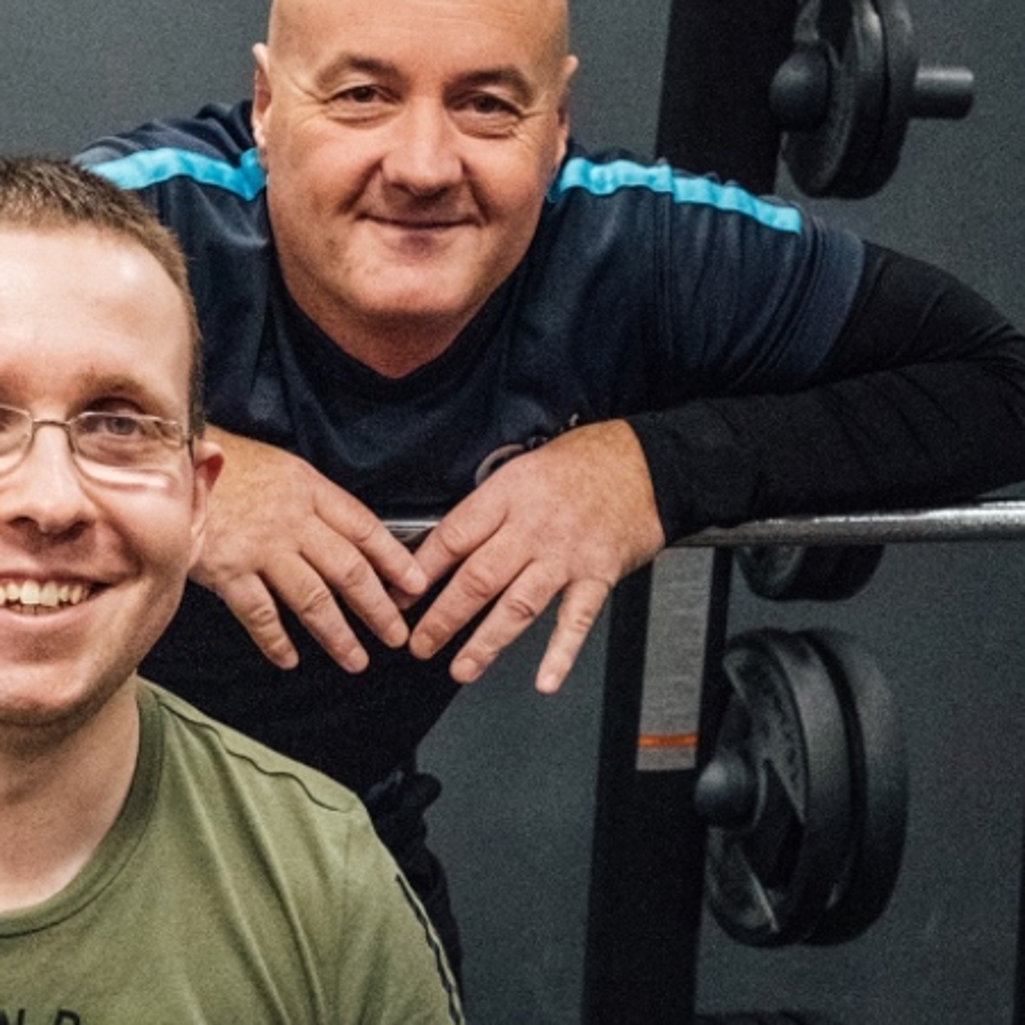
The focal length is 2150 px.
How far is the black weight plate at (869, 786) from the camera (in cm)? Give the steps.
Edge pixels: (843, 632), (847, 942)
True span ≈ 27.8 cm
Apparent span = √((847 − 843)² + (942 − 632)²) = 310 px
Depth = focal length × true span / apparent span = 2150 × 27.8 / 310 = 192.8 cm
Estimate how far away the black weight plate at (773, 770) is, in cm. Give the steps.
Edge pixels: (773, 630), (773, 947)
True span ≈ 30.3 cm
Apparent span = 947 − 630 = 317 px
Depth = focal length × true span / apparent span = 2150 × 30.3 / 317 = 205.5 cm
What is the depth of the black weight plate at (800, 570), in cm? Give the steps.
Edge pixels: (735, 563), (881, 562)
True span ≈ 13.5 cm
Apparent span = √((881 − 735)² + (563 − 562)²) = 146 px
Depth = focal length × true span / apparent span = 2150 × 13.5 / 146 = 198.8 cm
